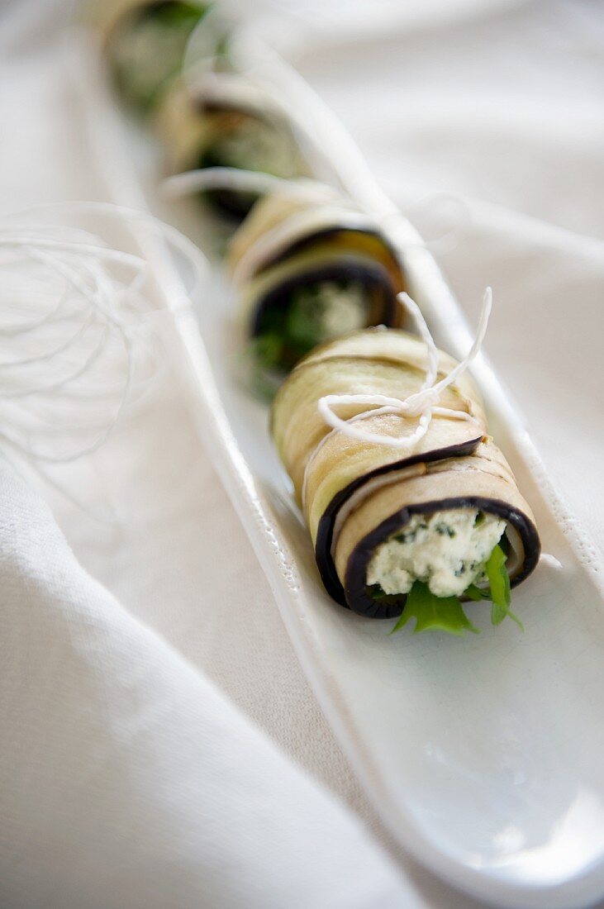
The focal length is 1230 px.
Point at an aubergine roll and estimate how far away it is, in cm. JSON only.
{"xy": [402, 492], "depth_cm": 21.9}
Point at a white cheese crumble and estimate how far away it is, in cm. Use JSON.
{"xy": [436, 552], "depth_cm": 21.9}
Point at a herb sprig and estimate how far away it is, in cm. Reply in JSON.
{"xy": [454, 607], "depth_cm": 22.6}
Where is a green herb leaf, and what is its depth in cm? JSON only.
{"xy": [433, 612], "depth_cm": 22.4}
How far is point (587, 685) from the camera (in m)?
0.218
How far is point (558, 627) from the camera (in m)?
0.226
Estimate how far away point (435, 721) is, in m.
0.219
